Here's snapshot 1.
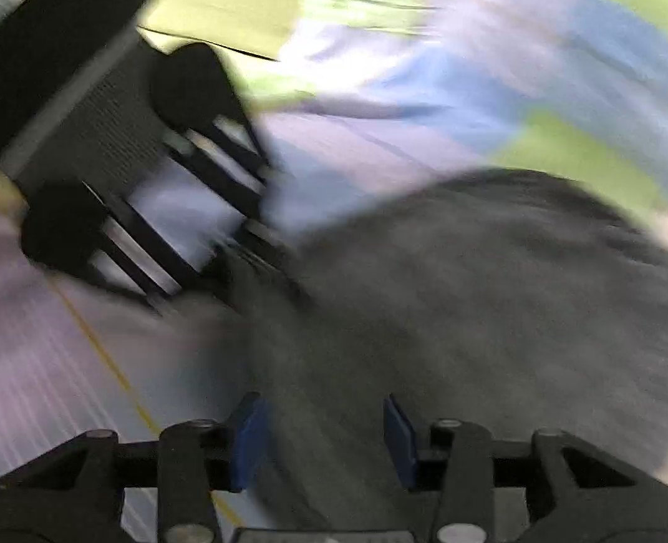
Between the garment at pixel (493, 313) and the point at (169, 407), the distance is 0.17m.
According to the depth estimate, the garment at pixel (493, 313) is 0.24m from the camera.
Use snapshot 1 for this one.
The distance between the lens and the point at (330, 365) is 0.22m.
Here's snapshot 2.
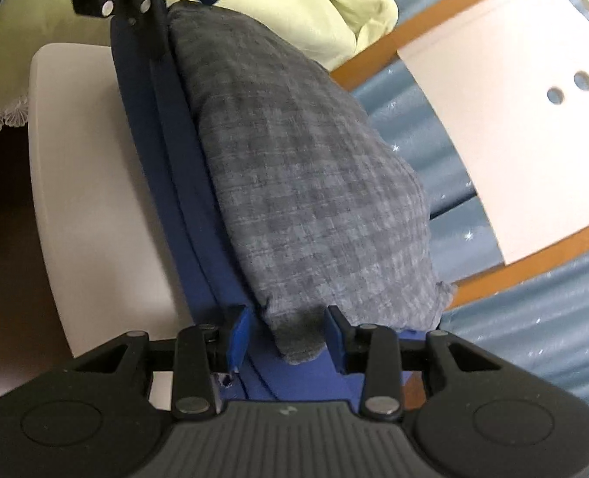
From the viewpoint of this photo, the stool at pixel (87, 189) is 0.18m away.
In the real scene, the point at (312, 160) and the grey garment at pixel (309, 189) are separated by 0.02m, point to point.
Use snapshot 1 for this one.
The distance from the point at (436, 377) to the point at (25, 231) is 0.20m.
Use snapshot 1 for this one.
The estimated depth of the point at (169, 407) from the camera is 0.20m.
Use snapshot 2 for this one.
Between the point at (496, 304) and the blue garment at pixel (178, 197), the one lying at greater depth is the point at (496, 304).
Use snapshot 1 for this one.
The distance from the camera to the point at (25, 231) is 0.16m.
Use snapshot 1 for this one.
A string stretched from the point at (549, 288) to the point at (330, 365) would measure 0.14m.
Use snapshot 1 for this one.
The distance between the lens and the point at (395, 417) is 0.11m.
